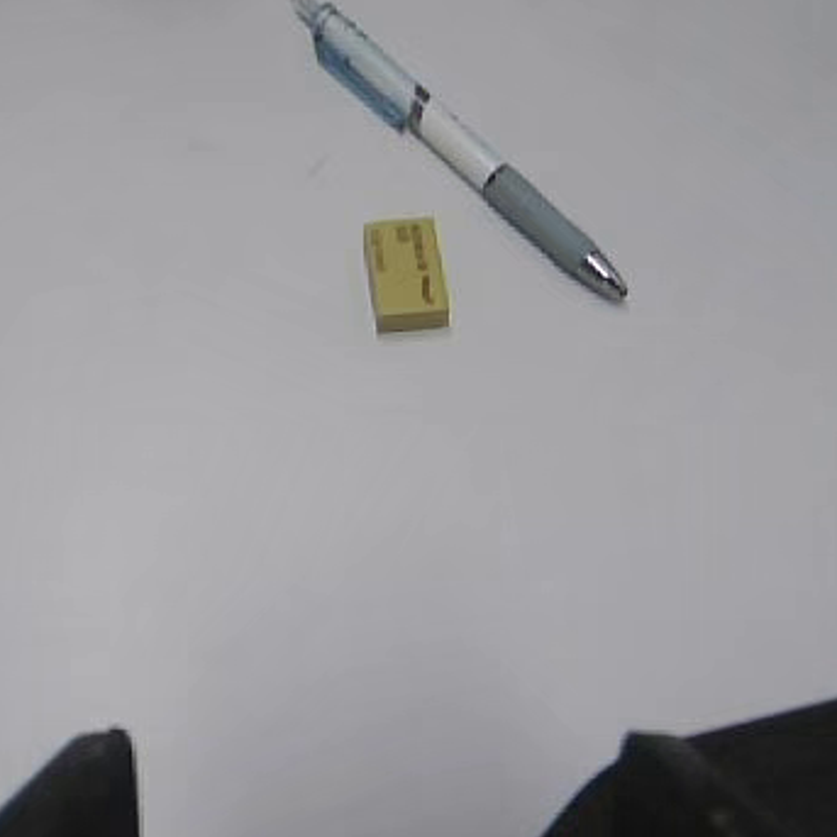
How far from the camera would you say the small yellow eraser is?
(A) 35.3 cm
(B) 18.3 cm
A

How far from the camera would you say the blue-and-grey pen is?
(A) 19.6 cm
(B) 37.6 cm
(C) 72.0 cm
(D) 10.2 cm
B

Could you tell me how long the small yellow eraser is in the real world?
(A) 4.8 cm
(B) 6.8 cm
(C) 3.4 cm
(D) 2.4 cm
C

Does the small yellow eraser stretch wider than 5 cm?
(A) No
(B) Yes
A

